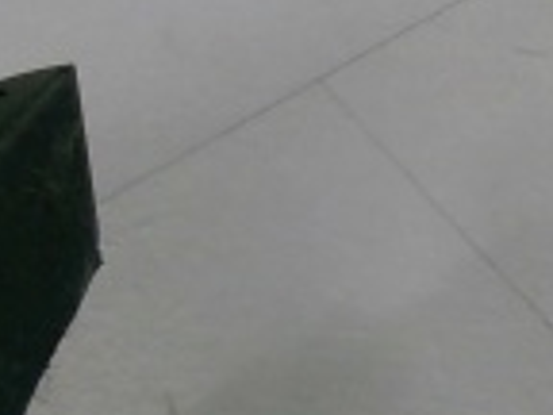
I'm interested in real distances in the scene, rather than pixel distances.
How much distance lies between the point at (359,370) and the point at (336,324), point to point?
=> Approximately 0.9 centimetres
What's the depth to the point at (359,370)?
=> Approximately 14.0 centimetres
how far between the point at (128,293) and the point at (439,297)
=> Approximately 5.5 centimetres
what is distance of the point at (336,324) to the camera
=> Approximately 14.5 centimetres
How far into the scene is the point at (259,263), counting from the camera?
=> Approximately 15.2 centimetres
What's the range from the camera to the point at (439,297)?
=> Approximately 14.7 centimetres
